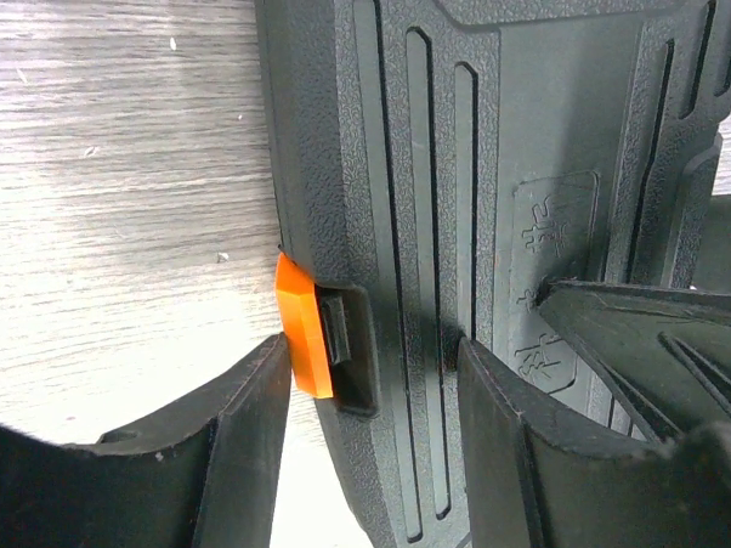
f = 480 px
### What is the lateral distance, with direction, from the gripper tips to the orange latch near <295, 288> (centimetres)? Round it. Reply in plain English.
The lateral shift required before the jaws line up with the orange latch near <295, 288> is 2 centimetres to the left.

